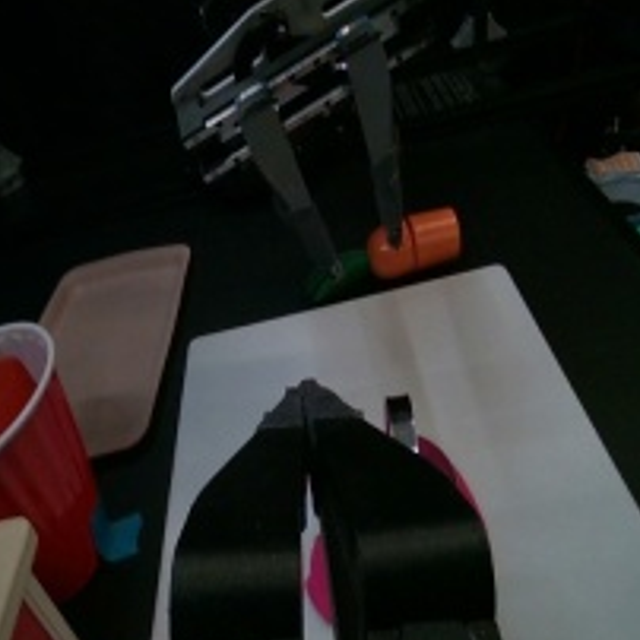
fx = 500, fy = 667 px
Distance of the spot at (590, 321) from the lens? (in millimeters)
364 millimeters.
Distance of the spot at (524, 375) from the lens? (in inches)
13.3 inches.
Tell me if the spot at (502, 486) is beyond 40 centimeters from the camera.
Nope.
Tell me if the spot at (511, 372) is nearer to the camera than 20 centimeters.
Nope.
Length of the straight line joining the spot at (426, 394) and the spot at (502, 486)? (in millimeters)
72 millimeters.
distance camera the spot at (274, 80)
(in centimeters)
25.7 centimeters.
